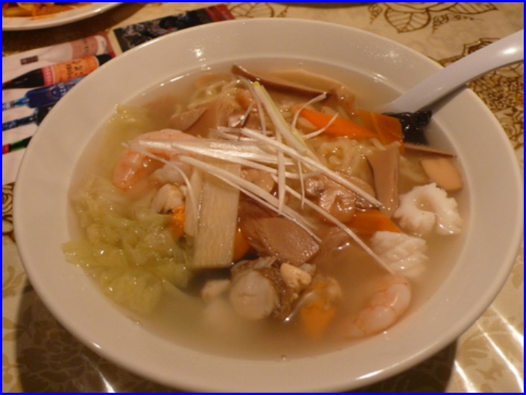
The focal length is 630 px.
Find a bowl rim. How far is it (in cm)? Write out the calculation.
Pixel: (214, 360)
Endpoints: (13, 219), (509, 271)
Span in pixels = sqrt((509 - 13)^2 + (271 - 219)^2) = 499 px
Real span ≈ 18.9 cm
Depth = focal length * real span / span in pixels = 630 * 18.9 / 499 = 23.9 cm
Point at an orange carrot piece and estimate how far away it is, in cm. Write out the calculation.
Pixel: (337, 125)
Endpoints: (299, 113), (377, 136)
Span in pixels = sqrt((377 - 299)^2 + (136 - 113)^2) = 81 px
Real span ≈ 4.1 cm
Depth = focal length * real span / span in pixels = 630 * 4.1 / 81 = 31.9 cm
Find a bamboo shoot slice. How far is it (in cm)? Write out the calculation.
Pixel: (217, 220)
Endpoints: (209, 268), (225, 162)
Span in pixels = sqrt((225 - 209)^2 + (268 - 162)^2) = 107 px
Real span ≈ 4.7 cm
Depth = focal length * real span / span in pixels = 630 * 4.7 / 107 = 27.7 cm
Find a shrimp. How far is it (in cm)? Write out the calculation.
Pixel: (140, 160)
Endpoints: (113, 183), (174, 129)
Span in pixels = sqrt((174 - 113)^2 + (183 - 129)^2) = 81 px
Real span ≈ 3.9 cm
Depth = focal length * real span / span in pixels = 630 * 3.9 / 81 = 30.3 cm
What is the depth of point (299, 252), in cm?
27.4
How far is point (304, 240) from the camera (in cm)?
27.7
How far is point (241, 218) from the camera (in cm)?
28.4
